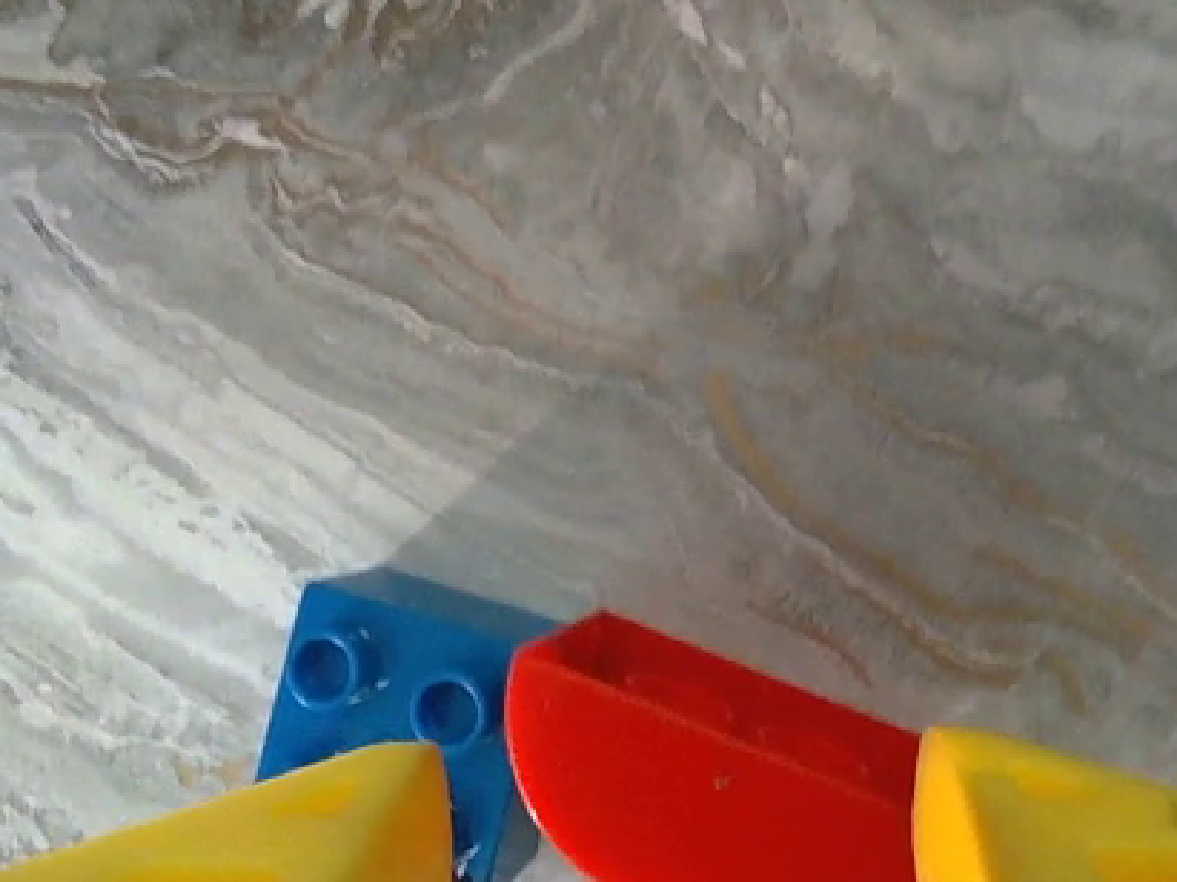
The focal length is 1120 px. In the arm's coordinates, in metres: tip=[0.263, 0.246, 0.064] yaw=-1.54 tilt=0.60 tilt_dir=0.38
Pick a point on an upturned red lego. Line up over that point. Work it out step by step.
Upturned red lego: pixel (725, 783)
Going straight down, the gripper lands at: (712, 760)
Error right in the image ≈ 0.001 m
Error up in the image ≈ -0.003 m
Image right, in the arm's axes = (cos(yaw), sin(yaw)) = (cos(-1.54), sin(-1.54)) = (0.031, -1.000)
Image up, in the arm's axes = (-sin(yaw), cos(yaw)) = (1.000, 0.031)
Move = error right × image right + error up × image up = 0.001 × (0.031, -1.000) + (-0.003) × (1.000, 0.031) = (-0.003, -0.001) m
New position = tip + move = (0.263, 0.246) + (-0.003, -0.001) = (0.260, 0.245) m
Distance to move = √((-0.003)² + (-0.001)²) = 0.003 m
Lined up to begin with (within 0.02 m)? 0.003 < 0.02, so yes
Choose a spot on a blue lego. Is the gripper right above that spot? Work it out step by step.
Blue lego: pixel (388, 697)
Going straight down, the gripper lands at: (712, 760)
Error right in the image ≈ -0.042 m
Error up in the image ≈ 0.001 m
Image right, in the arm's axes = (cos(yaw), sin(yaw)) = (cos(-1.54), sin(-1.54)) = (0.031, -1.000)
Image up, in the arm's axes = (-sin(yaw), cos(yaw)) = (1.000, 0.031)
Move = error right × image right + error up × image up = -0.042 × (0.031, -1.000) + 0.001 × (1.000, 0.031) = (0.000, 0.042) m
New position = tip + move = (0.263, 0.246) + (0.000, 0.042) = (0.263, 0.288) m
Distance to move = √(0.000² + 0.042²) = 0.042 m
Lined up (within 0.02 m)? 0.042 ≥ 0.02, so no
